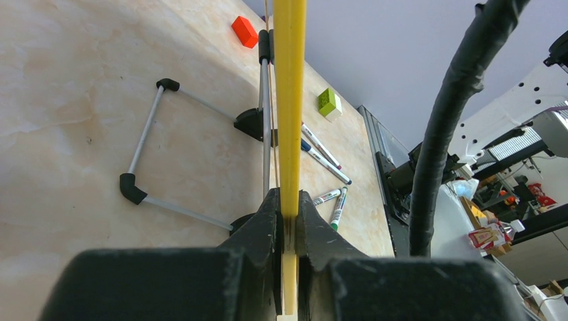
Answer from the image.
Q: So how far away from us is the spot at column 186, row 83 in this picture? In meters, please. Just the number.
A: 0.342
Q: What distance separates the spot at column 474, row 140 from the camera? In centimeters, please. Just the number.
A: 50.8
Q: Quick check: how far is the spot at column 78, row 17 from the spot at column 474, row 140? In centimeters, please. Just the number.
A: 59.1
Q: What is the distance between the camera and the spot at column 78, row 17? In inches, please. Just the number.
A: 11.0
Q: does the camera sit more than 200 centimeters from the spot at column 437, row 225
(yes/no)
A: No.
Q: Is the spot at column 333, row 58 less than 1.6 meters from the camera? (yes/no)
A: Yes.
